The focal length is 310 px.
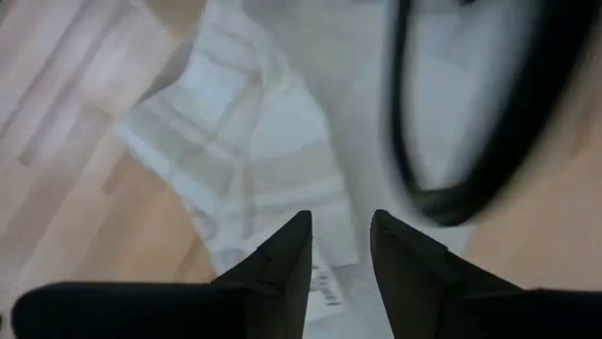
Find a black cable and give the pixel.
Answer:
(497, 169)

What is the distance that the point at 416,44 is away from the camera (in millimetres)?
201

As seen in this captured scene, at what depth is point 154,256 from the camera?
217mm

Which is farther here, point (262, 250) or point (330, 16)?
point (330, 16)

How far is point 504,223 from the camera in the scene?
16.1 centimetres

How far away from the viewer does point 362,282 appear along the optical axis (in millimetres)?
171

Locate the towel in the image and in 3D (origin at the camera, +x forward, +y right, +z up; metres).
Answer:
[250,161], at (0.213, -0.037, 0.008)

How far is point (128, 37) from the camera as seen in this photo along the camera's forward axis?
285 mm

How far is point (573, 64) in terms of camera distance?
0.570 ft

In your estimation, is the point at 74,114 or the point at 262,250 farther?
the point at 74,114

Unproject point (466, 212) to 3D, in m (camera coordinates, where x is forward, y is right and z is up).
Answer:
(0.169, 0.090, -0.022)

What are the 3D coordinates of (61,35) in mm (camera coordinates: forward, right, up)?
(315, -253, 143)

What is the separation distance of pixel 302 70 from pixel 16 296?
0.29 meters

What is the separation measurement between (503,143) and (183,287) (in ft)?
0.62

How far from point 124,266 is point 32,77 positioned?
0.784 ft

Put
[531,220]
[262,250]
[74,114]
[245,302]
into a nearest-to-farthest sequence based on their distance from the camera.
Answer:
[245,302], [262,250], [531,220], [74,114]

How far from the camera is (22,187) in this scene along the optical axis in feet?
0.90

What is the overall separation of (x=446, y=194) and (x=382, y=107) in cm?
6.6

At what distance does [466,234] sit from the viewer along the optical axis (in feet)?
0.54
